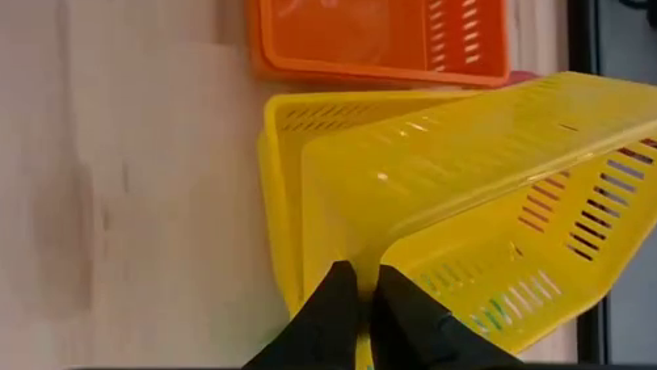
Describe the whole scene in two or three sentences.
A black gripper holds a tilted yellow plastic basket with slotted sides over another yellow basket. An orange basket sits near the top of the view, and the surface below is light-coloured wood. A dark-edged grey area is visible along the right side.

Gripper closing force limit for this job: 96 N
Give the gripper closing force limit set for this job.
96 N

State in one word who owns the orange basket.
Unknown

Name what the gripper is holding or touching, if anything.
A yellow plastic basket

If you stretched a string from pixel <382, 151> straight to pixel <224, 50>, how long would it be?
Approx. 15.3 cm

